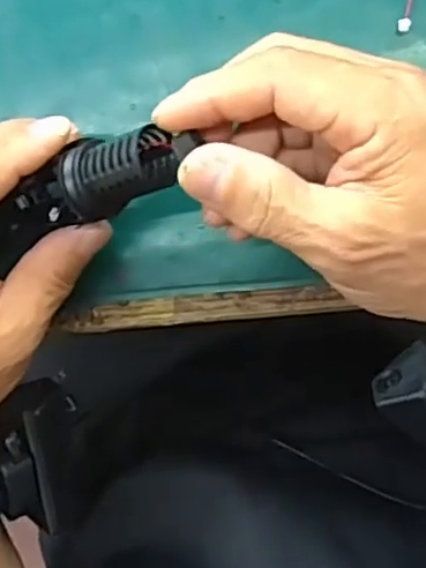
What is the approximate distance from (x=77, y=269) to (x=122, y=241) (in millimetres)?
40

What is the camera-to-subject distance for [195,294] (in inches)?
13.23

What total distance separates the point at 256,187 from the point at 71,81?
0.14 m

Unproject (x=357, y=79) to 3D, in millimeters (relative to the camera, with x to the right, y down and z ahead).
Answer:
(44, -63, 216)

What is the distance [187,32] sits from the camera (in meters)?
0.32

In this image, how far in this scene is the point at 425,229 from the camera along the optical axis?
0.22 meters

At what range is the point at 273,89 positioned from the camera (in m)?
0.22

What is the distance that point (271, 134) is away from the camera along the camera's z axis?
26.1cm

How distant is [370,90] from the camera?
21.5cm

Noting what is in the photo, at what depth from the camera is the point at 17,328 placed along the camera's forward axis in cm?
28.7

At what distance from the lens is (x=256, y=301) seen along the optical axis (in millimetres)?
335

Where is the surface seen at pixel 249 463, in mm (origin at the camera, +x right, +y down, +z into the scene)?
(19, 91, 378)

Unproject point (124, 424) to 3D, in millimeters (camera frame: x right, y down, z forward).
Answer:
(-60, 93, 493)

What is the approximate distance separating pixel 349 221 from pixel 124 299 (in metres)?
0.15

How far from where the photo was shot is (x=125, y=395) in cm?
51.5
